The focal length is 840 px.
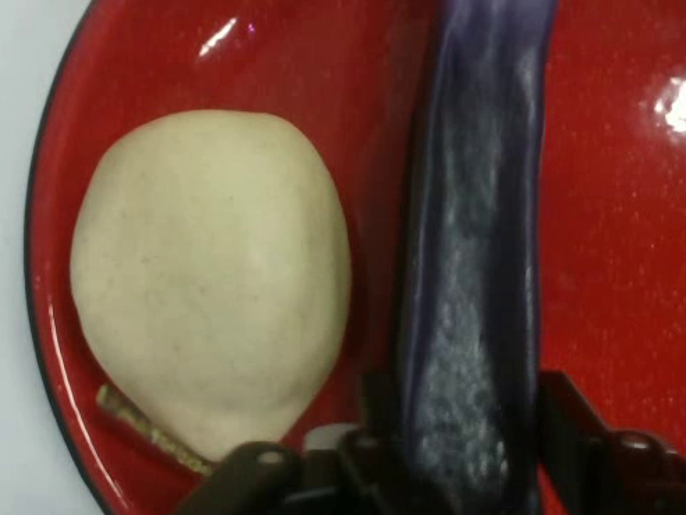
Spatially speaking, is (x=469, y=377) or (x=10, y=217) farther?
(x=10, y=217)

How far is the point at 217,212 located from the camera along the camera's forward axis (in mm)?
193

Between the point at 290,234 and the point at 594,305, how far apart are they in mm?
95

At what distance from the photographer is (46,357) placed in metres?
0.224

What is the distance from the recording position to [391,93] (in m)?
0.247

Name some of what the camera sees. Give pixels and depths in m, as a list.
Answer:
- eggplant (476, 237): 0.179 m
- beige pear (213, 320): 0.193 m
- red plate (657, 279): 0.237 m

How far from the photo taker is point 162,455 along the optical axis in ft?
0.748

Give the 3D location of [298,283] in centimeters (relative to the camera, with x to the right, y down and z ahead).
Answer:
(-1.0, 0.6, 19.6)

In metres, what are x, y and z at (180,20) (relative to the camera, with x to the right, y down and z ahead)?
(-0.047, -0.068, 0.242)

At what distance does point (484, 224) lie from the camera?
0.591 ft

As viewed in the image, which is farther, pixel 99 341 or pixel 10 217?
pixel 10 217

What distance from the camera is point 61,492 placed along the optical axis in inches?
10.17

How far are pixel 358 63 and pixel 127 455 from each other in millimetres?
129

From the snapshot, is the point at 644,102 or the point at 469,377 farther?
the point at 644,102

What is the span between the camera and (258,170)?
0.646ft

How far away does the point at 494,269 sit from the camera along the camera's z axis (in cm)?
17.9

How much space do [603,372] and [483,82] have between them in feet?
0.319

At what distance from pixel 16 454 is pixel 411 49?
17.3 cm
